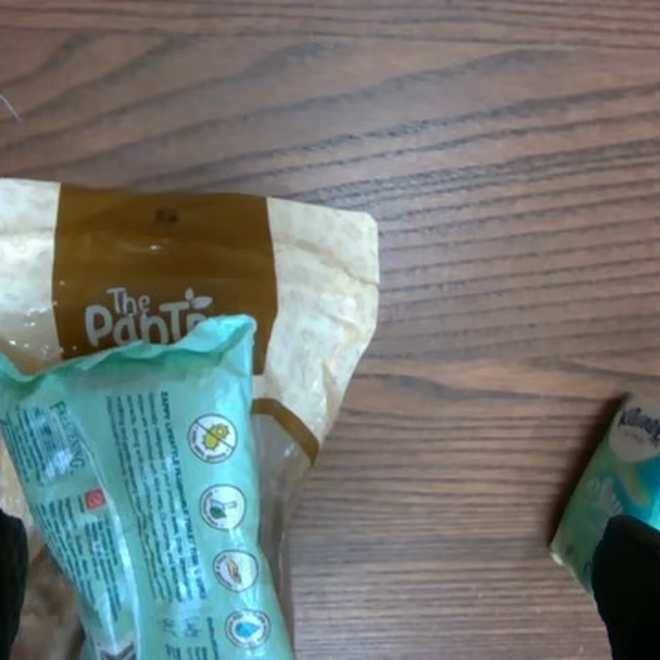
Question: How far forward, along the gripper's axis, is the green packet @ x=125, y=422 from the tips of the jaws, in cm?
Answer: About 6.0 cm along the axis.

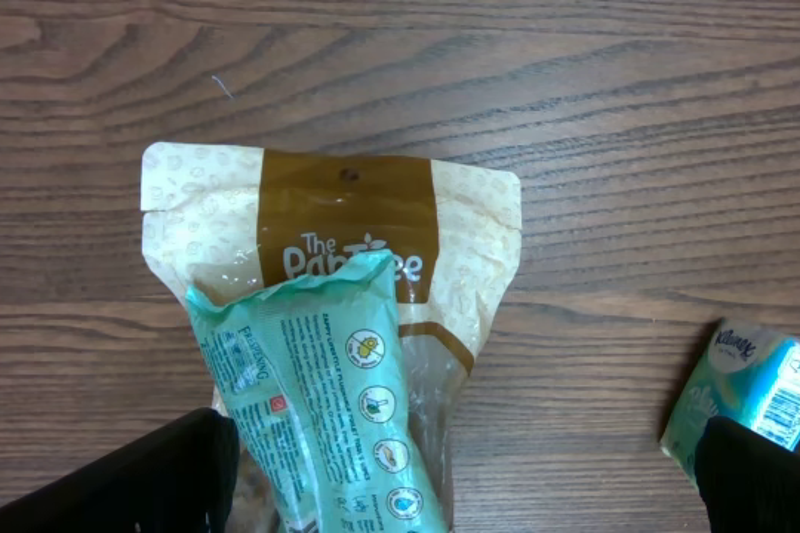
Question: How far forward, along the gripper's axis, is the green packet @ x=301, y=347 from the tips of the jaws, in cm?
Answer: About 6.0 cm along the axis.

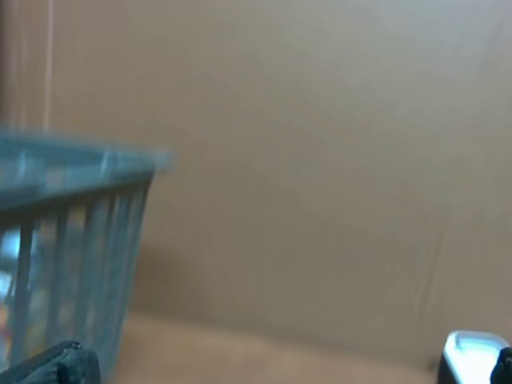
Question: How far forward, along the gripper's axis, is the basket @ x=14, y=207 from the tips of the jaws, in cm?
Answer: About 14.3 cm along the axis.

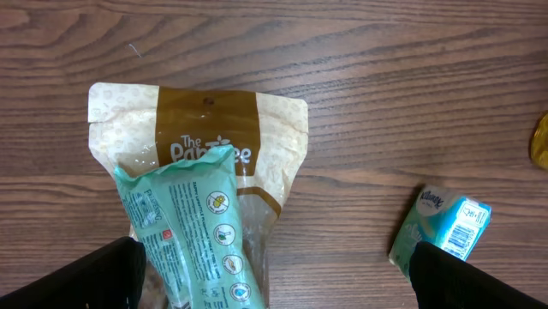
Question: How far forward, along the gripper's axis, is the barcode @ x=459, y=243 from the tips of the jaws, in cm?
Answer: About 7.4 cm along the axis.

